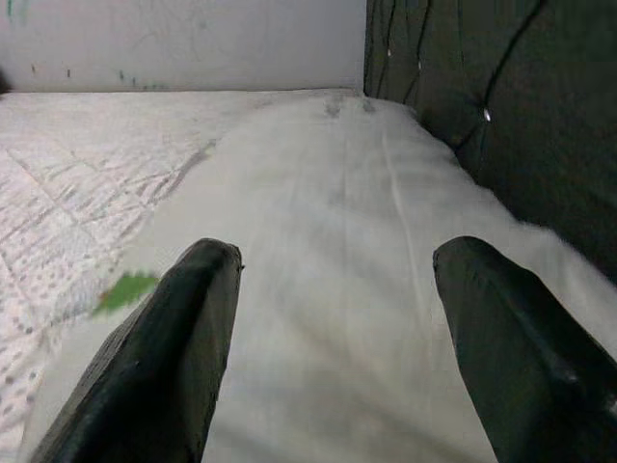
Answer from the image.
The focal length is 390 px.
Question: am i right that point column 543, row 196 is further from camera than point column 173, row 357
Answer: yes

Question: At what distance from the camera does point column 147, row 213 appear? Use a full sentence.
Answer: The distance between the lens and point column 147, row 213 is 0.578 metres.

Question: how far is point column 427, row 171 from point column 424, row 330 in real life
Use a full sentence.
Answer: The Euclidean distance from point column 424, row 330 to point column 427, row 171 measures 0.162 metres.

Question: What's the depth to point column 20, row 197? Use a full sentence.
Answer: The distance from the camera to point column 20, row 197 is 0.632 metres.

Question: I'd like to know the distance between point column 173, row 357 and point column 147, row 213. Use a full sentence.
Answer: A straight line from point column 173, row 357 to point column 147, row 213 would be 0.563 metres long.

